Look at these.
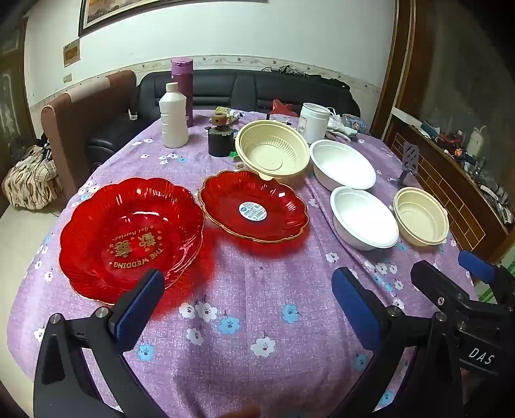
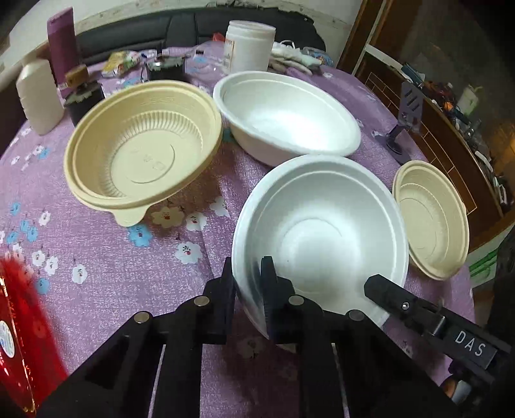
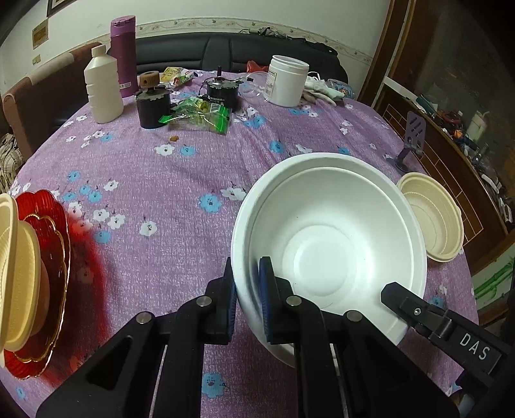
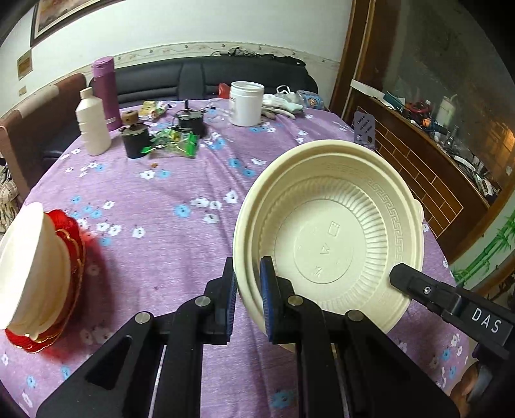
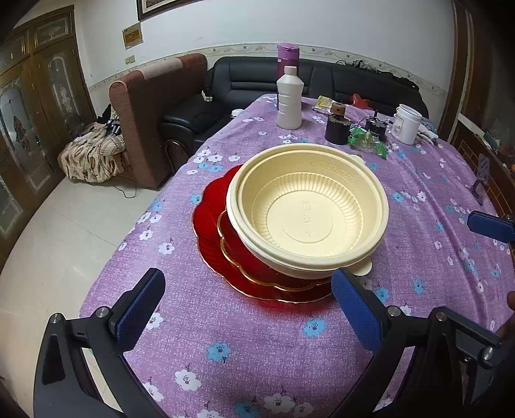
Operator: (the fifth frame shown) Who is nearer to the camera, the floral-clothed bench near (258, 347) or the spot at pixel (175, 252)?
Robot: floral-clothed bench near (258, 347)
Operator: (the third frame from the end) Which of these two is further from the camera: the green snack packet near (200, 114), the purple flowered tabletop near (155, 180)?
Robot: green snack packet
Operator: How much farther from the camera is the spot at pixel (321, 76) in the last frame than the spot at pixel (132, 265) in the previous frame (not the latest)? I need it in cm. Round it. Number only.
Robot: 93
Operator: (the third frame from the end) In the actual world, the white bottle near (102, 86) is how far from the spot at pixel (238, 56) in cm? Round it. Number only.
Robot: 113
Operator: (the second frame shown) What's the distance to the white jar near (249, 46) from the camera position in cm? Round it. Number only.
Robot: 23
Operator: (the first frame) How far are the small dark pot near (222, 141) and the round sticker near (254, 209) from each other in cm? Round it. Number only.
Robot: 18
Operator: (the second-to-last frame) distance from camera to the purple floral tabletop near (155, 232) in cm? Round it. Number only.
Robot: 24
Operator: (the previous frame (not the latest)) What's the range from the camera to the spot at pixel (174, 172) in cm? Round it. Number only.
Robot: 32
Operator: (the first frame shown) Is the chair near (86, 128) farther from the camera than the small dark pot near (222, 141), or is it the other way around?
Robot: chair
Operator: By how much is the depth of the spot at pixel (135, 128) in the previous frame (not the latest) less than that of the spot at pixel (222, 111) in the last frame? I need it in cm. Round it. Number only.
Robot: 106
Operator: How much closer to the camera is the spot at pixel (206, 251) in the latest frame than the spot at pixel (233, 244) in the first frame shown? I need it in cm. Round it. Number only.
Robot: 8
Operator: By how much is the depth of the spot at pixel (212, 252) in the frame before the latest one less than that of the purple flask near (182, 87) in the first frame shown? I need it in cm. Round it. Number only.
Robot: 22
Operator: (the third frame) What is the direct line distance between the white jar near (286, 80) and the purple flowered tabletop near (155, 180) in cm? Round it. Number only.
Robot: 31
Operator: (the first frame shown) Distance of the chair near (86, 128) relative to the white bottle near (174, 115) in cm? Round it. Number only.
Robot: 111
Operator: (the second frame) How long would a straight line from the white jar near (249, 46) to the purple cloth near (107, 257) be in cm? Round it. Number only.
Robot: 34
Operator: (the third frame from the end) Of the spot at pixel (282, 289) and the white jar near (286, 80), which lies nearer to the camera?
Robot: spot at pixel (282, 289)
